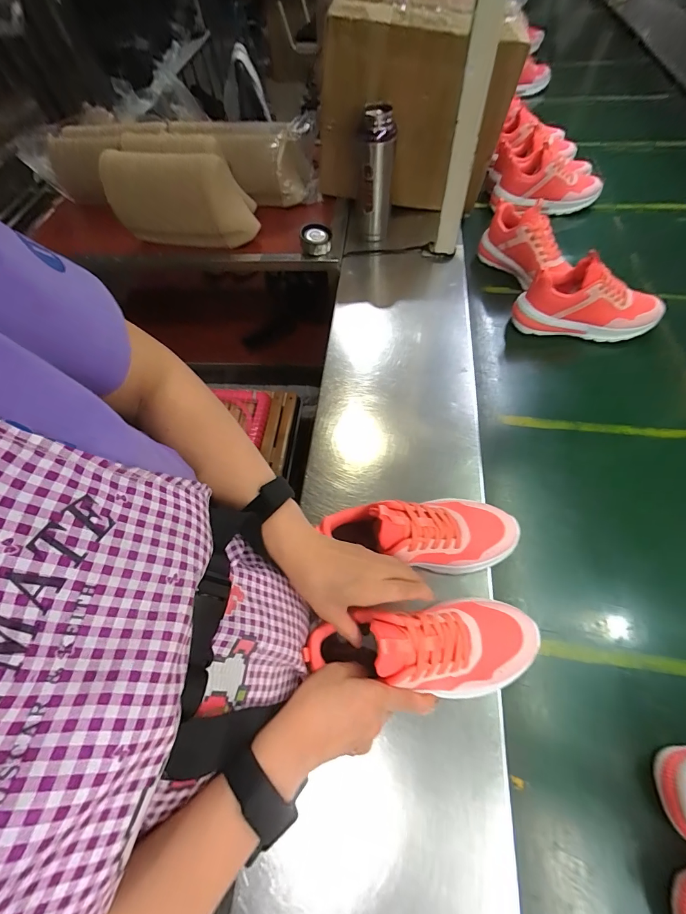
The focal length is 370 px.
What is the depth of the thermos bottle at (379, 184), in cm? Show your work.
Opposite edges: (381, 102), (368, 246)
True size parallel to the image plane ≈ 30.6 cm
Apparent size = √((381 - 368)² + (246 - 102)²) = 145 px
Distance = focal length · true size / apparent size = 370 · 30.6 / 145 = 78.1 cm
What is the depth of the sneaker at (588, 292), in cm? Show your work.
Opposite edges: (519, 295), (665, 310)
True size parallel to the image plane ≈ 27.1 cm
Apparent size = √((665 - 519)² + (310 - 295)²) = 147 px
Distance = focal length · true size / apparent size = 370 · 27.1 / 147 = 68.2 cm
